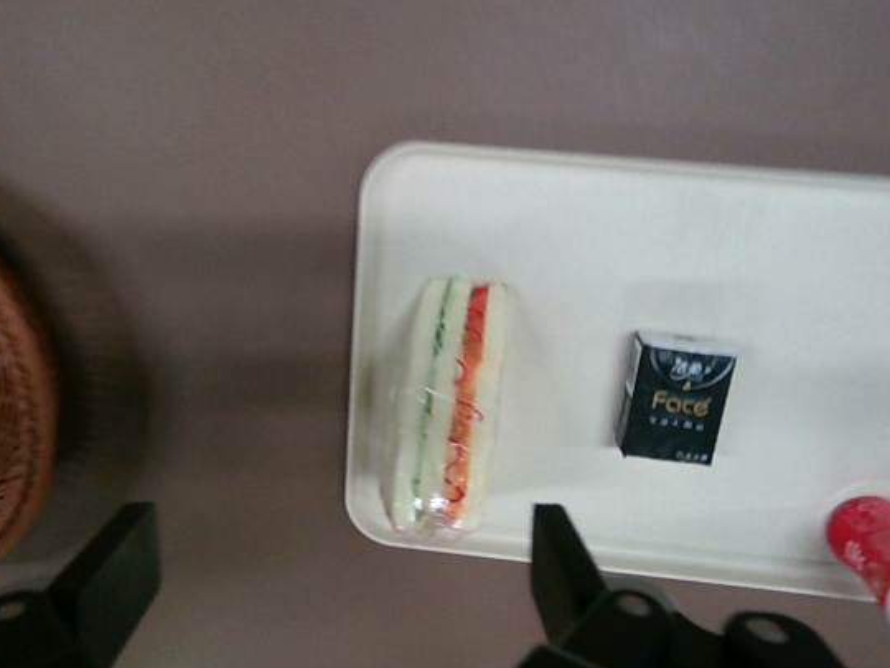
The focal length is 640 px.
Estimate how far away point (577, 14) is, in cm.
34.8
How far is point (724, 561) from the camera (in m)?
0.421
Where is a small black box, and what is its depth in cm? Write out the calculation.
Location: (678, 380)
Edge pixels: (663, 459), (687, 337)
Apparent size = √((687 - 663)² + (459 - 337)²) = 124 px
True size ≈ 7.5 cm
Depth = focal length × true size / apparent size = 640 × 7.5 / 124 = 38.7 cm
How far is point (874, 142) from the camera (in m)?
0.350
